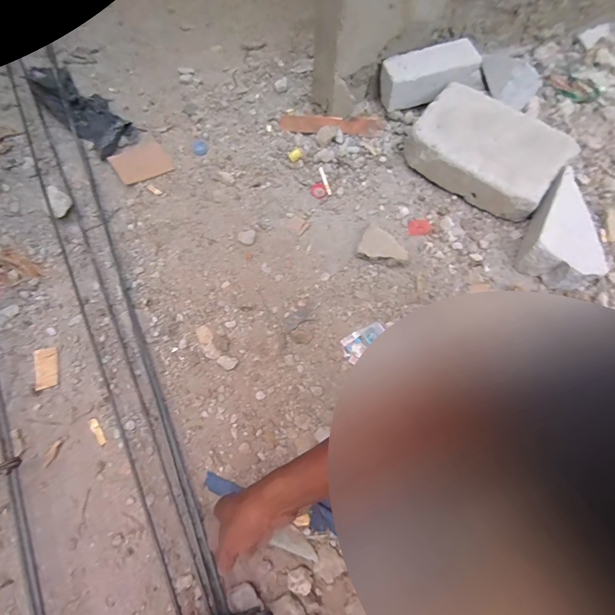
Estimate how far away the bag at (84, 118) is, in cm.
80.3
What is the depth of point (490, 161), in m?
0.683
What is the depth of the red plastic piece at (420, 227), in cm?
71.3
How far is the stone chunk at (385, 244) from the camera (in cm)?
67.3
